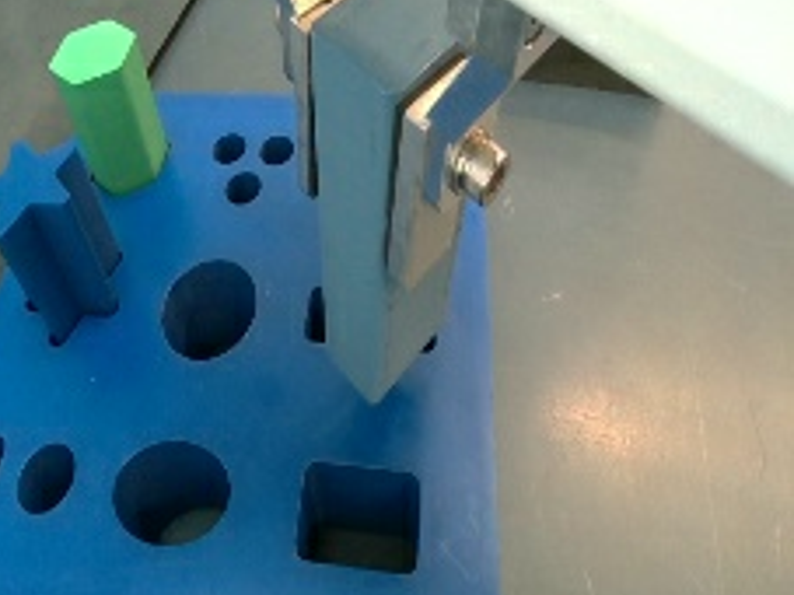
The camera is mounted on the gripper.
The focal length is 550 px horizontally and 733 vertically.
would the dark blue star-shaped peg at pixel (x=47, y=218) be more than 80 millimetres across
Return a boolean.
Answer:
False
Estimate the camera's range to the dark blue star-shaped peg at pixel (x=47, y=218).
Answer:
216 millimetres
